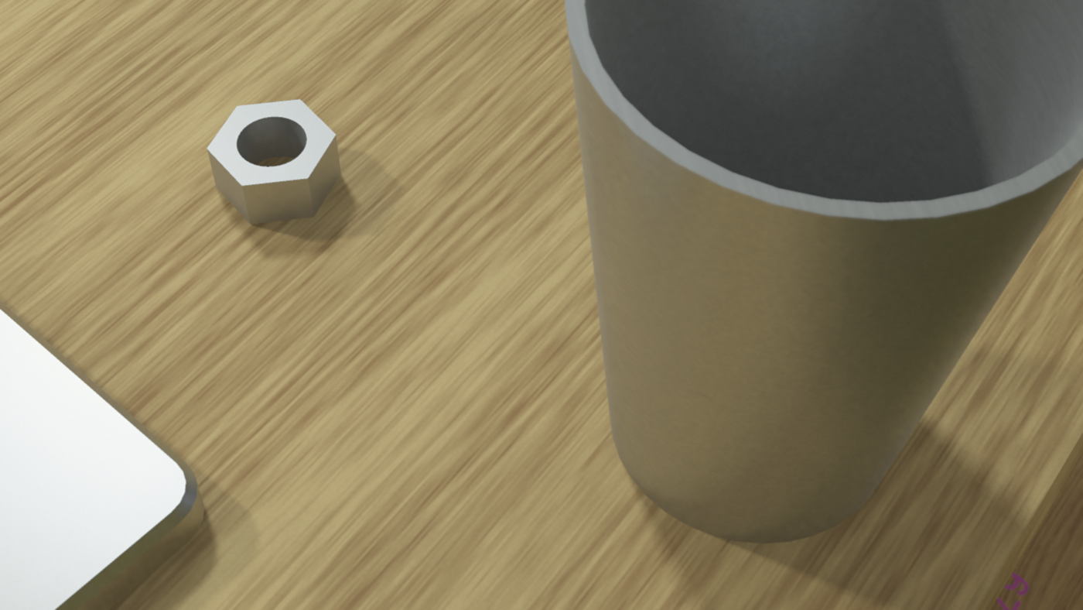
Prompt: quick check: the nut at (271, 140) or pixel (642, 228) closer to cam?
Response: pixel (642, 228)

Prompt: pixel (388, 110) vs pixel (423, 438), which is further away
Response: pixel (388, 110)

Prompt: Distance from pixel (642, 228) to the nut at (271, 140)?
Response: 153 mm

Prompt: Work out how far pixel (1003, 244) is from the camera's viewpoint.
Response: 212 mm

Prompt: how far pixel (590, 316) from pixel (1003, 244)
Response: 129 mm

